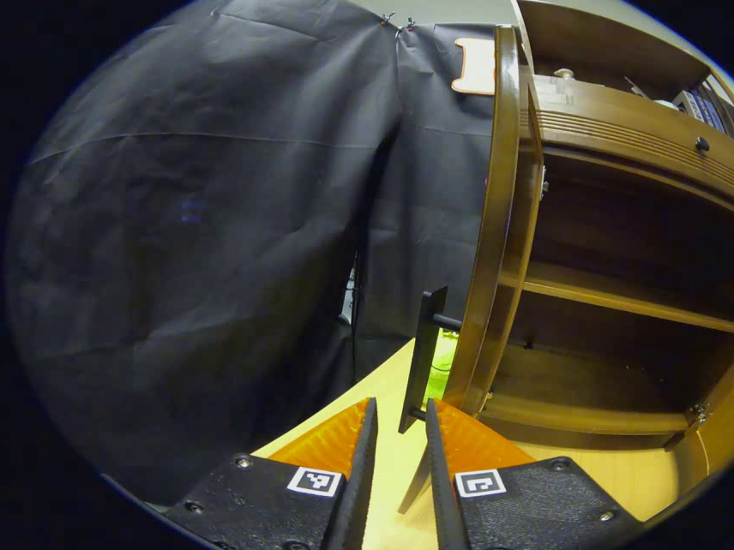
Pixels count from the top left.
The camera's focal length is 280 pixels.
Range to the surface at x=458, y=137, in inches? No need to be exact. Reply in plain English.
The range from the camera to the surface at x=458, y=137 is 13 inches.
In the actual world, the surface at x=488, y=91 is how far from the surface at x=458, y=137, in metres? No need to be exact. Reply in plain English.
Straight-line distance, the surface at x=488, y=91 to the surface at x=458, y=137: 0.11 metres.
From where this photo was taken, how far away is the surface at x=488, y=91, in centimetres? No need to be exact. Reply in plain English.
Measured from the camera, the surface at x=488, y=91 is 29 centimetres away.
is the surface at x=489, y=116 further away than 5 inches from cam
Yes
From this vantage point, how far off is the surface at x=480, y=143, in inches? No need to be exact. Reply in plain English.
The surface at x=480, y=143 appears at a camera distance of 13 inches.
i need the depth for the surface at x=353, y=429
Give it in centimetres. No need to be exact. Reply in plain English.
The surface at x=353, y=429 has a depth from the camera of 10 centimetres.
